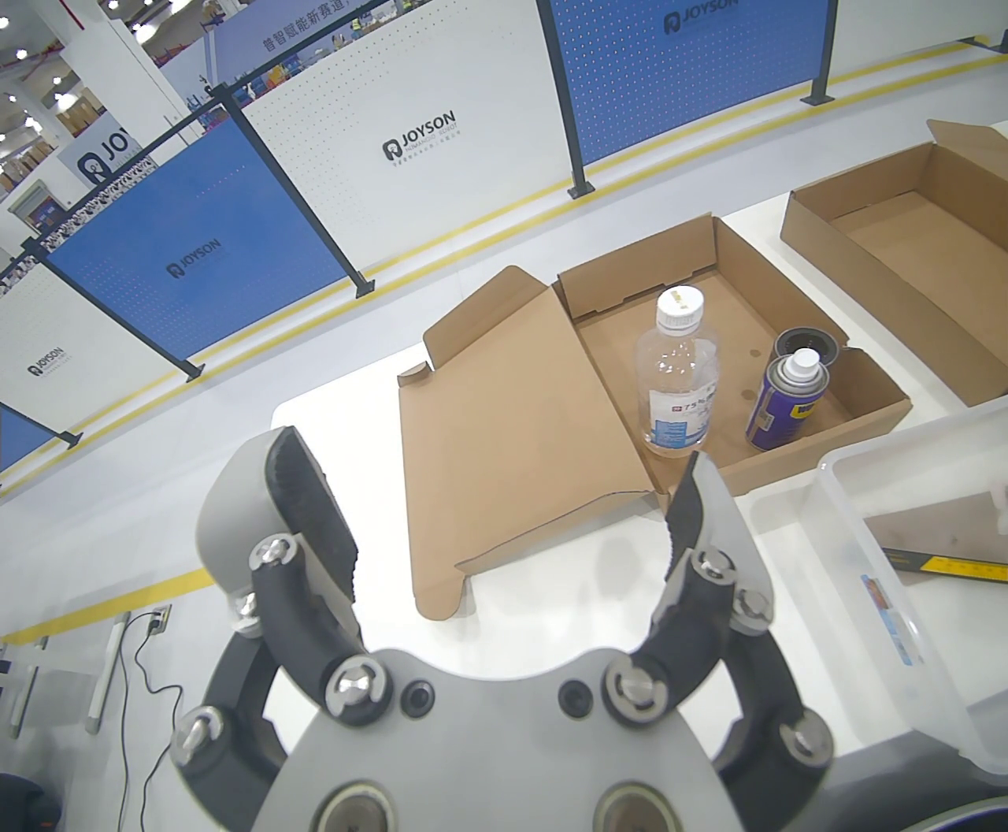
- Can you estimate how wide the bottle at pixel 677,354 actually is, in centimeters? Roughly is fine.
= 6
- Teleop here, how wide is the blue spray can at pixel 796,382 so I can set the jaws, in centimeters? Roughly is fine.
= 4
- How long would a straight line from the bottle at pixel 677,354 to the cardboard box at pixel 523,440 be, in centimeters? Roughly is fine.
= 18
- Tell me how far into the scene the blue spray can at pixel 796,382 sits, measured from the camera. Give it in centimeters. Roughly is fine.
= 28
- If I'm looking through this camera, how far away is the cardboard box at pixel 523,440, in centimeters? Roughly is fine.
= 41
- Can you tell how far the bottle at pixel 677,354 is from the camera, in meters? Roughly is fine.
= 0.28
